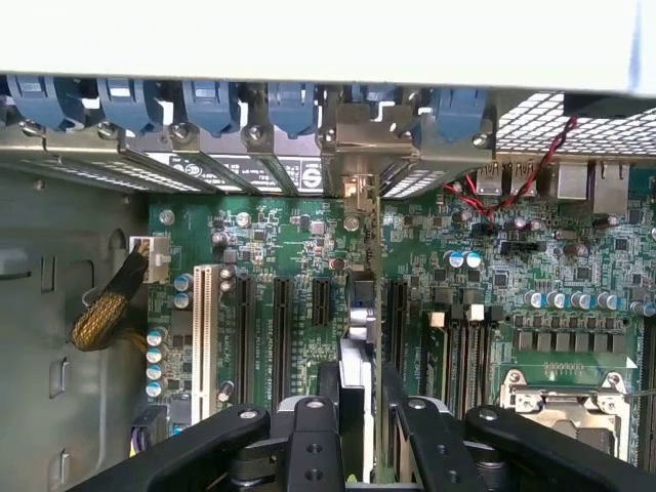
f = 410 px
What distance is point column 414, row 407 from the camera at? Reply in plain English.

In camera coordinates, point column 414, row 407 has a depth of 11.6 centimeters.

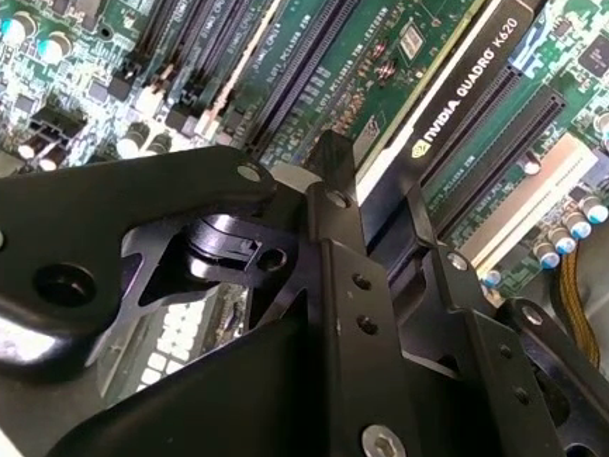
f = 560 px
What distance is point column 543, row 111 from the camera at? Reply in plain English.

In camera coordinates, point column 543, row 111 has a depth of 18.8 centimeters.

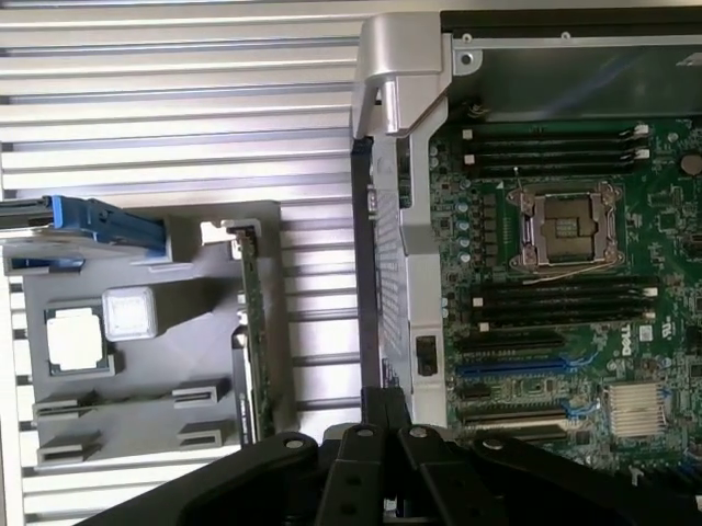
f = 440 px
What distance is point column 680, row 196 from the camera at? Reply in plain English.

In camera coordinates, point column 680, row 196 has a depth of 37.0 centimeters.

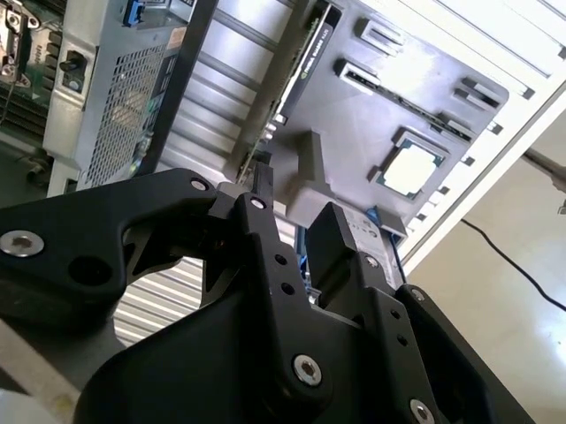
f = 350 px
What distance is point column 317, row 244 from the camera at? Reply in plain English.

In camera coordinates, point column 317, row 244 has a depth of 14.2 centimeters.

